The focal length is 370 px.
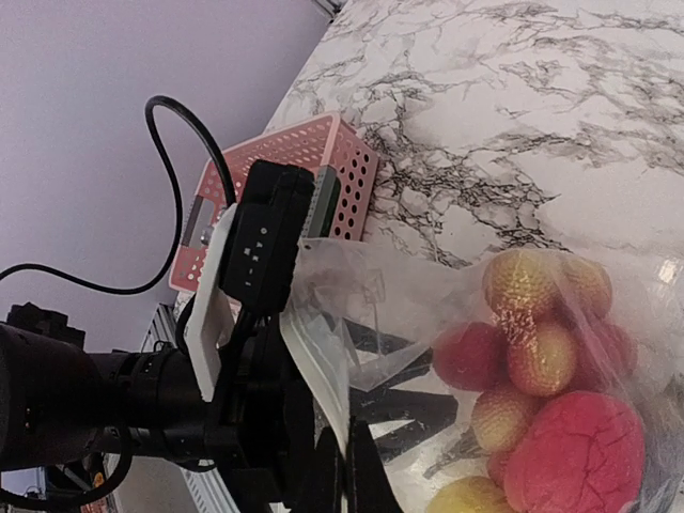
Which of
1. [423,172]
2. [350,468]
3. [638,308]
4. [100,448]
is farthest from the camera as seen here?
[423,172]

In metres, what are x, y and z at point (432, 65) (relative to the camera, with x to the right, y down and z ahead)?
(0.117, -0.222, 0.387)

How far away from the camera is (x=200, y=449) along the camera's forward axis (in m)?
0.144

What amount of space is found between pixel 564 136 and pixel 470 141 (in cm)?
9.3

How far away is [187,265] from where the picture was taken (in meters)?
0.522

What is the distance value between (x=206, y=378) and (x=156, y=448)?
6.1 cm

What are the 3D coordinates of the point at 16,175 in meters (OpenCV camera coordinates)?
(-0.544, -0.134, 0.460)

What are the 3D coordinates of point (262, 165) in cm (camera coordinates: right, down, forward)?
(-2.4, -3.0, 12.2)

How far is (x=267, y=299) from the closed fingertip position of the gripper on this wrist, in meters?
0.053

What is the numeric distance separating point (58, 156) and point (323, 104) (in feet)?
1.525

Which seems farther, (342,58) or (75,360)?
(342,58)

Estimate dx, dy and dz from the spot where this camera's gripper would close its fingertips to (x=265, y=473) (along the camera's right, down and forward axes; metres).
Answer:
(-0.027, 0.033, 0.029)

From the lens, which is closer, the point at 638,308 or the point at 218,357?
the point at 218,357

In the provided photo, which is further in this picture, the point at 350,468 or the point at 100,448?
the point at 100,448

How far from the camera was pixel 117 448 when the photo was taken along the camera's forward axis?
0.488ft

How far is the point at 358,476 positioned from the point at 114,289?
28.38 inches

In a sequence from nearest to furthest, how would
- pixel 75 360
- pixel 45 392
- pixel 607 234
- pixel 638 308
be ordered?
1. pixel 45 392
2. pixel 75 360
3. pixel 638 308
4. pixel 607 234

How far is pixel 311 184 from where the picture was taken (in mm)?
118

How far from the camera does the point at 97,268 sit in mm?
615

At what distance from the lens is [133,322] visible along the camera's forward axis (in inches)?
27.91

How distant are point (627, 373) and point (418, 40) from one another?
439 mm

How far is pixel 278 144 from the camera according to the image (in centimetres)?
44.3

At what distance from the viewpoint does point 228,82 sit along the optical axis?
631 mm

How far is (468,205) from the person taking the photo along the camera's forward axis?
306 millimetres

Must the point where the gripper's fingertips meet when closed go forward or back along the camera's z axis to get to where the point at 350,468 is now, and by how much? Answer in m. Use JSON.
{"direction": "back", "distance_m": 0.022}

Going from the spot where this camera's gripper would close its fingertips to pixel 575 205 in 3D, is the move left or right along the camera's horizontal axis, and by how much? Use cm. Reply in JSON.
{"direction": "right", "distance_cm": 18.3}

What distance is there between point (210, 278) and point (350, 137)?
0.899ft
